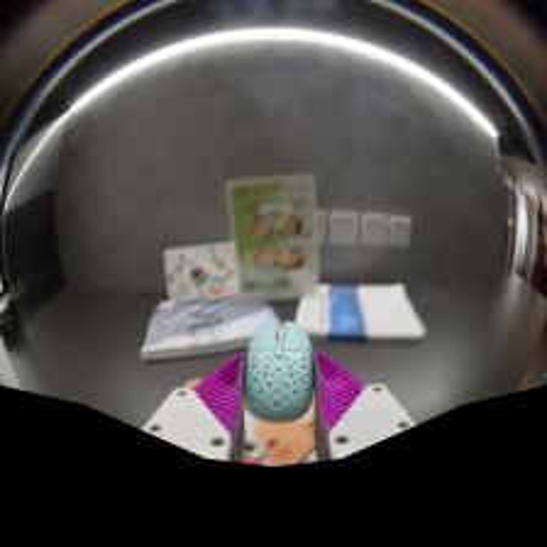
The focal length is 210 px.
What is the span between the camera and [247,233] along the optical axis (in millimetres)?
519

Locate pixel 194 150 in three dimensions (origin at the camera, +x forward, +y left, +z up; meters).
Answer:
(0.508, 0.229, 0.352)

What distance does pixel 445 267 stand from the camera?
0.652 metres

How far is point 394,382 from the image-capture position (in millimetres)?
285

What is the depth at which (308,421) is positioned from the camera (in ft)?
0.772

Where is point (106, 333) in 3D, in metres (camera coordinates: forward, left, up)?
(0.395, 0.424, -0.153)

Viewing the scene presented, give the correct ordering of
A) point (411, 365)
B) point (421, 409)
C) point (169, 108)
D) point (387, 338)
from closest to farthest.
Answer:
point (421, 409) → point (411, 365) → point (387, 338) → point (169, 108)

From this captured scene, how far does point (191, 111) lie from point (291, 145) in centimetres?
32.9

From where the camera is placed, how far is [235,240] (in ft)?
1.721

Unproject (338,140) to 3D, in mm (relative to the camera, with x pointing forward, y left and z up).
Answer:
(510, -185, 382)

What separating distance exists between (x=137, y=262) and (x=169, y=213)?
20.6 cm

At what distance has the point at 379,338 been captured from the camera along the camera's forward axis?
392 millimetres

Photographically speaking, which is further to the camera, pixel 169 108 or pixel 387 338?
pixel 169 108

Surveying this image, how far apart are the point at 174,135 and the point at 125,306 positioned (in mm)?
540

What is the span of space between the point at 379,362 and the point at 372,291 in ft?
0.858

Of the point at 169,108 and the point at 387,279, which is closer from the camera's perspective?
the point at 169,108

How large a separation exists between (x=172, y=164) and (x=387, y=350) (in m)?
0.724

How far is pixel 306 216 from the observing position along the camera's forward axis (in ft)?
1.655

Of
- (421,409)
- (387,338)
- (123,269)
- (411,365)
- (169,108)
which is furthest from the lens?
(123,269)

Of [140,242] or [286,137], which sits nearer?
[286,137]

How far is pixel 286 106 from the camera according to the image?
47.2 cm

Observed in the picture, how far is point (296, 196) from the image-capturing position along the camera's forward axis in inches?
19.22

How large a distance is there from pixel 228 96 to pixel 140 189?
392mm
